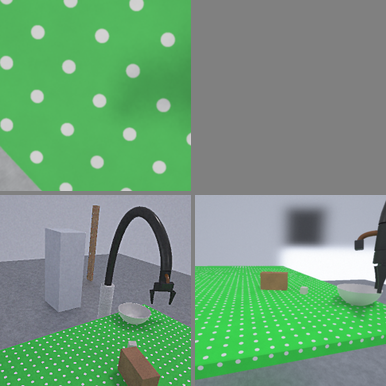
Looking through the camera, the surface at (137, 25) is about 7 inches away.
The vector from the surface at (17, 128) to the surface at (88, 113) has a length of 2 inches.
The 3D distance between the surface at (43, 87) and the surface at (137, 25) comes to 3 inches.
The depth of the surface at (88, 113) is 8 inches.
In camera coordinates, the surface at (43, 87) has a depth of 8 inches.
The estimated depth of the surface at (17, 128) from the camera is 8 inches.
